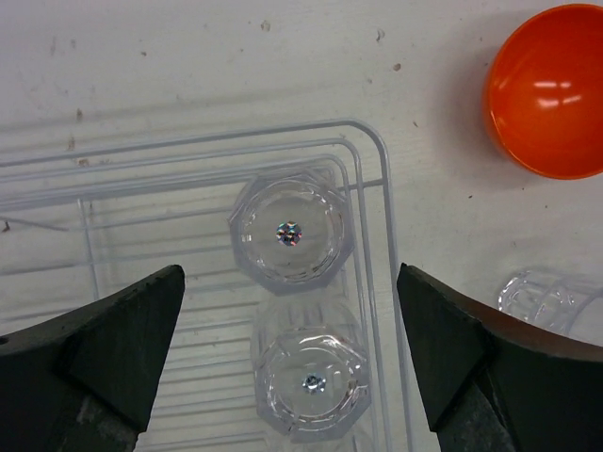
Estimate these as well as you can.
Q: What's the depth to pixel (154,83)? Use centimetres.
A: That's 28.8cm.
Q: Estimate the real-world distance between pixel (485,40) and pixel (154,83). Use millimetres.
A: That's roughly 264mm.
